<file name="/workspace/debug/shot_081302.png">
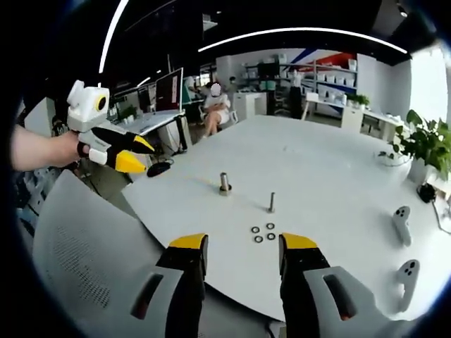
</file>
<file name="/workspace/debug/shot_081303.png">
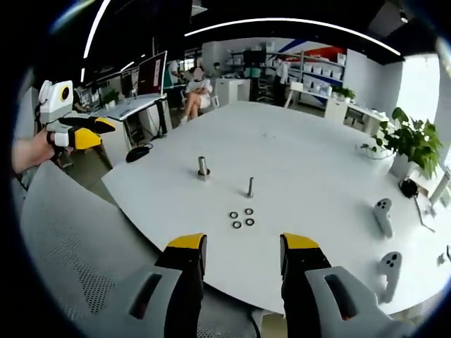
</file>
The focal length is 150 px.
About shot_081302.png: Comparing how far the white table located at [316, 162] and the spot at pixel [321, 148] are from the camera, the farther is the spot at pixel [321, 148].
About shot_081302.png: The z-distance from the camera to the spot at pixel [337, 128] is 87 centimetres.
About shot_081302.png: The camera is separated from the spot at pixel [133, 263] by 23 centimetres.
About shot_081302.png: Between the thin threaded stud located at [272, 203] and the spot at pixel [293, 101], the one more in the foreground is the thin threaded stud located at [272, 203].
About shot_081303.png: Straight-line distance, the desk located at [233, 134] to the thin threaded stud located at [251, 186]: 36 centimetres.
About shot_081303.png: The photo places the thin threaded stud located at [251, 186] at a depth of 33 centimetres.
